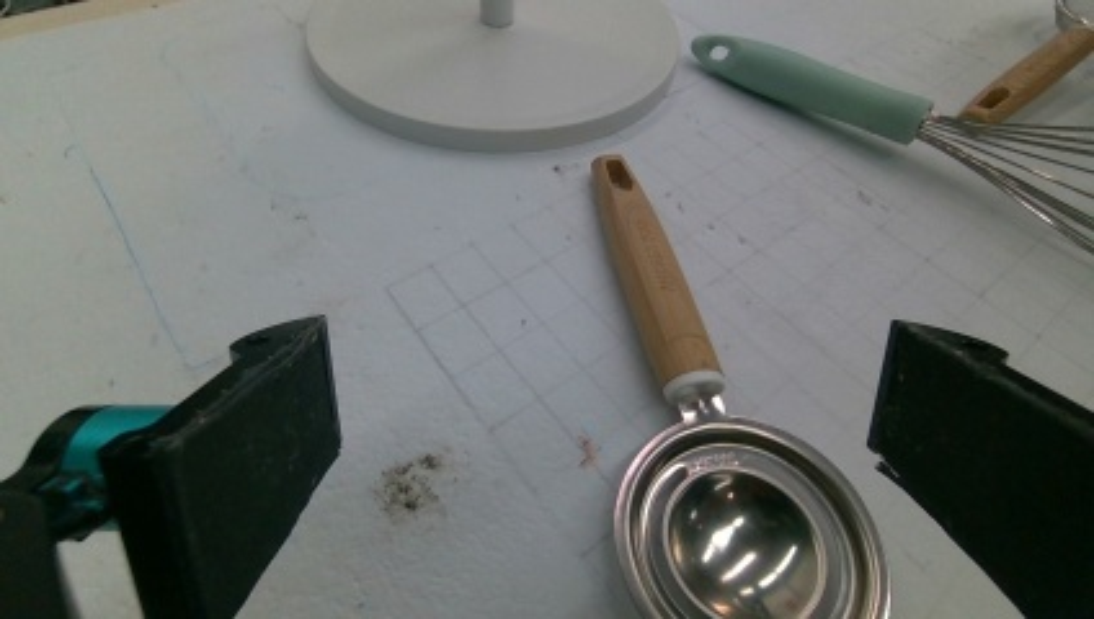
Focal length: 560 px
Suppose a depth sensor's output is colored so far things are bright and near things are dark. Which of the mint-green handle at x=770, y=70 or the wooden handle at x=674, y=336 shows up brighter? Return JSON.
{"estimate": "the mint-green handle"}
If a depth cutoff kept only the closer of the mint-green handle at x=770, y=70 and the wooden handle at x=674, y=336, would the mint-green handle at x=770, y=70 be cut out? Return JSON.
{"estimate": "yes"}
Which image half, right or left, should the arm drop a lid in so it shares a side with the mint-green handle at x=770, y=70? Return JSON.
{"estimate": "right"}
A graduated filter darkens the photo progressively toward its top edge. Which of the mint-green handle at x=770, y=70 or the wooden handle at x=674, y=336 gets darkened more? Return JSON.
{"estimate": "the mint-green handle"}
